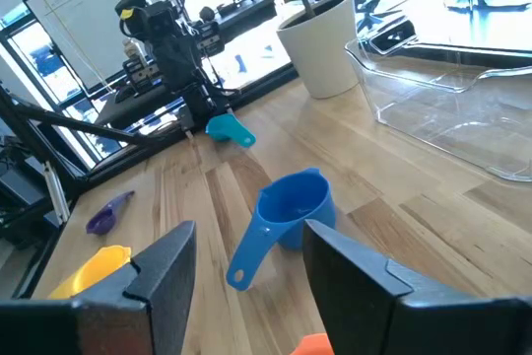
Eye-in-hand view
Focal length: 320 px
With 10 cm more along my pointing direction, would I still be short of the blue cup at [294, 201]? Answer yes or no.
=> yes
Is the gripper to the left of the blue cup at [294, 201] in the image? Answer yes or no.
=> yes
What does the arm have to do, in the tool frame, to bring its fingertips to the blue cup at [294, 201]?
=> right 6.7 cm, down 9.1 cm, forward 22.3 cm
